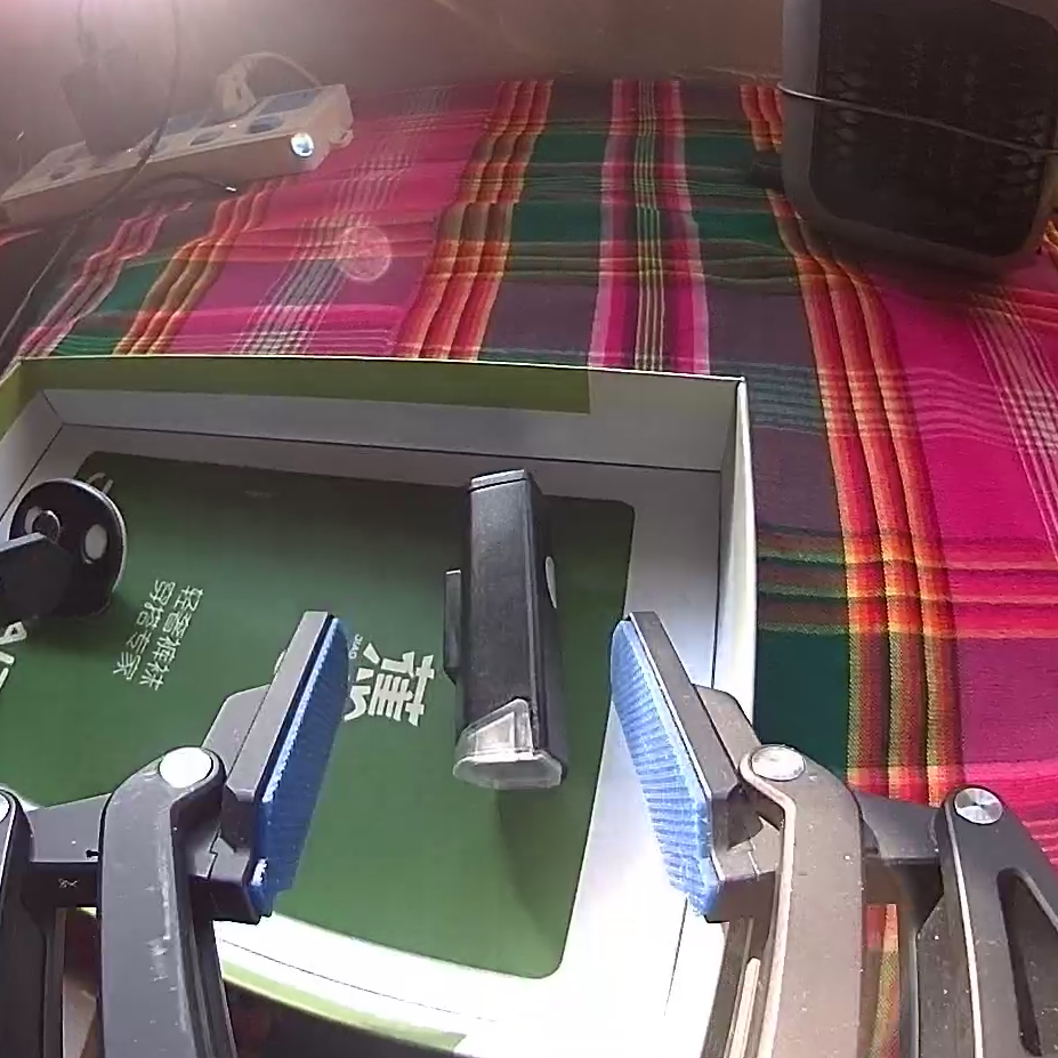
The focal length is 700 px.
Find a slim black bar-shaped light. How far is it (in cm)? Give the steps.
Pixel: (508, 623)
Edge pixels: (454, 634), (557, 628)
Span in pixels = √((557 - 454)² + (634 - 628)²) = 103 px
Actual span ≈ 2.1 cm
Distance = focal length · actual span / span in pixels = 700 · 2.1 / 103 = 14.3 cm
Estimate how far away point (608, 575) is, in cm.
16.7
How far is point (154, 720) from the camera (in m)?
0.157
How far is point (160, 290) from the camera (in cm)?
29.2
